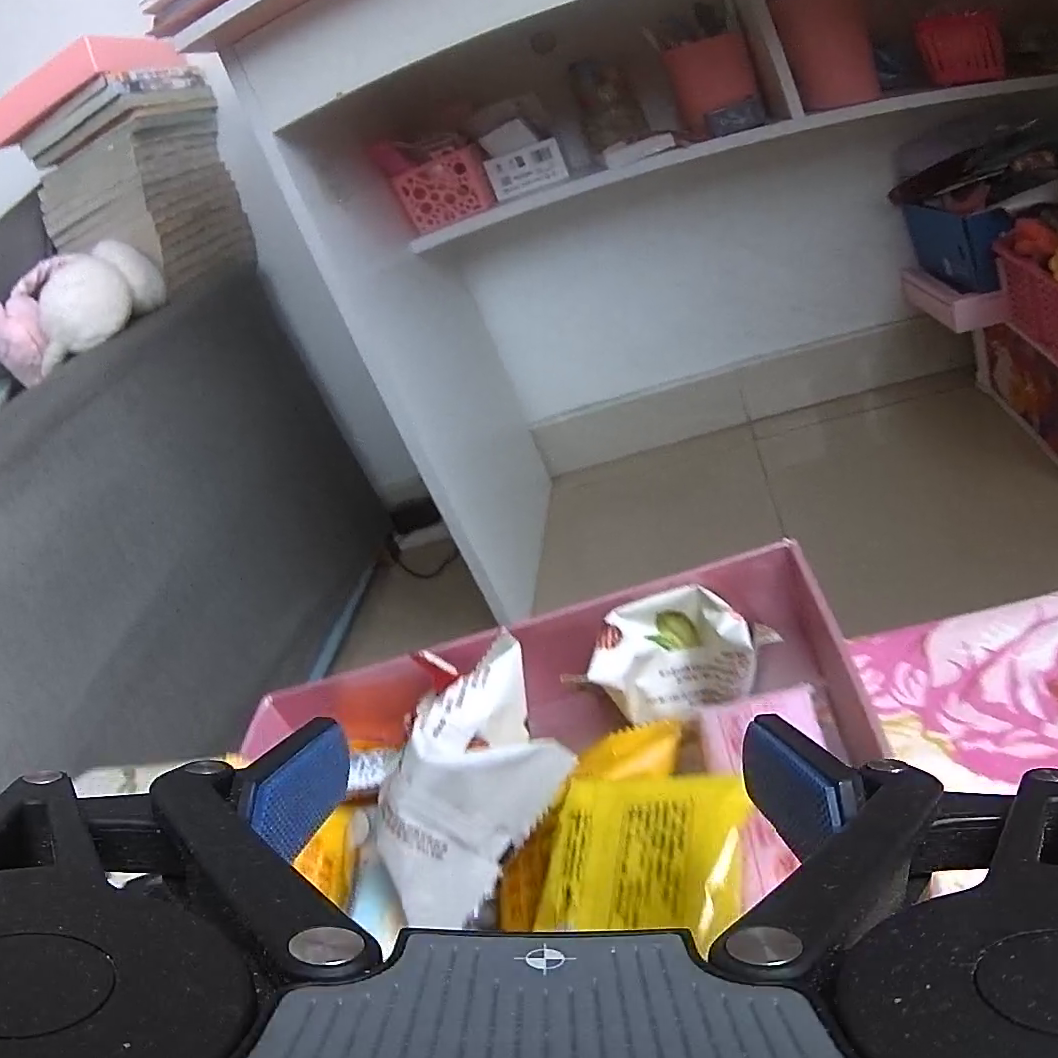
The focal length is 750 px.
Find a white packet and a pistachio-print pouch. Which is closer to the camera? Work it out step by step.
White packet: at (462, 818), depth ≈ 19.7 cm
Pistachio-print pouch: at (677, 653), depth ≈ 26.1 cm
Compare the depths: 19.7 < 26.1
Closer to the camera: white packet
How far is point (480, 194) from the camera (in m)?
0.82
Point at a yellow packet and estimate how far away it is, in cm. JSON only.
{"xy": [637, 848], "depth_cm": 17.9}
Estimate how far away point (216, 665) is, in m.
0.72
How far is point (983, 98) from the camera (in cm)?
72.6
